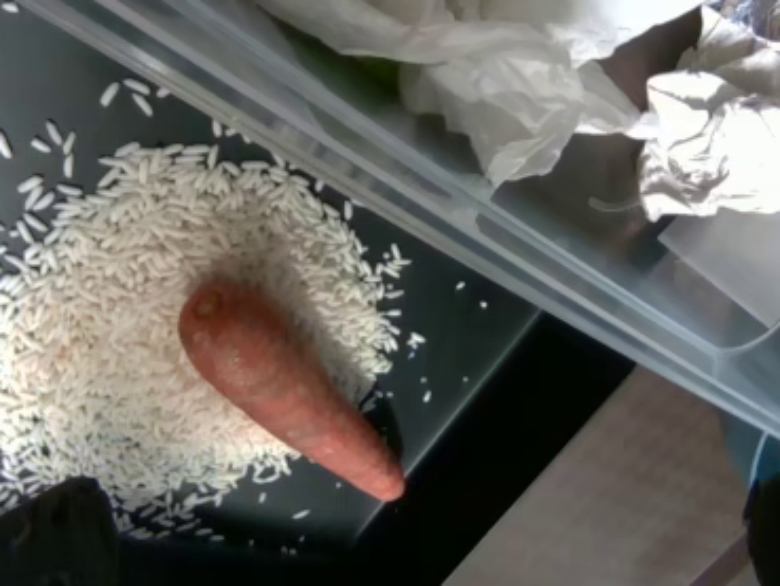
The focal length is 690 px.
<question>Estimate how much forward motion is left before the fingertips draw even with the carrot.</question>
<answer>Approximately 3.5 inches</answer>
<question>Which way is the carrot from the fingertips, left or right, and how far?</question>
<answer>Left by 1.5 inches</answer>
